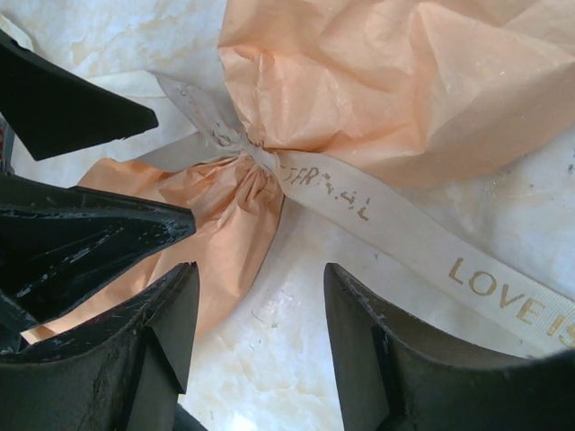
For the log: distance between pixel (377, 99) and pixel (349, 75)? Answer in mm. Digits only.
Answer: 16
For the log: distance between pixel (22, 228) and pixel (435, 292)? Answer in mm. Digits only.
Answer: 182
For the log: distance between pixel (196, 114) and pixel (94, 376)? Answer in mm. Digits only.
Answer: 192
